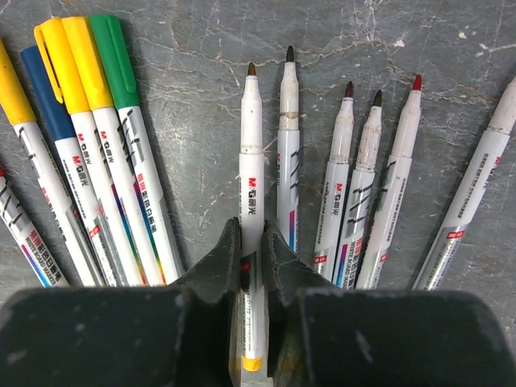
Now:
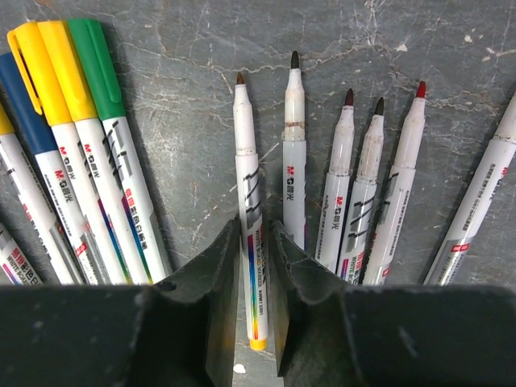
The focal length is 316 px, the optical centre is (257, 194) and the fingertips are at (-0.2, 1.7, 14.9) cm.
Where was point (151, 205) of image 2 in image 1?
[161, 190]
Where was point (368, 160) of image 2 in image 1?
[366, 149]
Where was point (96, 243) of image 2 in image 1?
[108, 226]
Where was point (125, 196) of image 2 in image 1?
[137, 181]
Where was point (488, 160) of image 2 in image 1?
[482, 150]
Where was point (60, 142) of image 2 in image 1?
[78, 129]
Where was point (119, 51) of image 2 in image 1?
[135, 45]
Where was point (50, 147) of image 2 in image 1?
[69, 134]
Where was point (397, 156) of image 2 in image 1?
[395, 146]
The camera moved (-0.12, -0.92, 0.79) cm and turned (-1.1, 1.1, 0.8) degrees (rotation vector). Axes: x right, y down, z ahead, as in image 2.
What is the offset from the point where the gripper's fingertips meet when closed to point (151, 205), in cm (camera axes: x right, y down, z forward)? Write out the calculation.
Match in image 1: (161, 190)
Lens distortion: small
Without the rotation = (161, 190) rotated by (1.1, -1.1, -0.8) degrees = (154, 185)
Parallax in y = 185 - 205 = -20 px
Pixels from centre = 185 - 194 = -9 px
Depth = (focal length * move down - pixels from centre * move ahead) / parallax = (316 * (-0.92) - (-9) * 0.79) / (-20) = (-290.72 - (-7.11)) / (-20) = -283.61 / (-20) = 14.2 cm
Right of the camera = (x - centre x) * depth / focal length = (151 - 257) * 14.2 / 316 = -4.8 cm
Down from the camera = (y - centre y) * depth / focal length = (205 - 194) * 14.2 / 316 = 0.5 cm
Offset = (right, down, depth) - fingertips = (-4.8, 0.5, 14.2) - (-0.2, 1.7, 14.9) = (-4.6, -1.2, -0.7) cm
Between the fingers? maybe
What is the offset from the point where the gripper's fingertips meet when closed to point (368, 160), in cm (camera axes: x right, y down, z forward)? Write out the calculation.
Match in image 1: (366, 149)
Lens distortion: small
Without the rotation = (366, 149) rotated by (1.1, -1.1, -0.8) degrees = (359, 142)
Parallax in y = 142 - 160 = -18 px
Pixels from centre = 142 - 194 = -52 px
Depth = (focal length * move down - pixels from centre * move ahead) / parallax = (316 * (-0.92) - (-52) * 0.79) / (-18) = (-290.72 - (-41.08)) / (-18) = -249.64 / (-18) = 13.9 cm
Right of the camera = (x - centre x) * depth / focal length = (368 - 257) * 13.9 / 316 = 4.9 cm
Down from the camera = (y - centre y) * depth / focal length = (160 - 194) * 13.9 / 316 = -1.5 cm
Offset = (right, down, depth) - fingertips = (4.9, -1.5, 13.9) - (-0.2, 1.7, 14.9) = (5.1, -3.2, -1.0) cm
Between the fingers? no
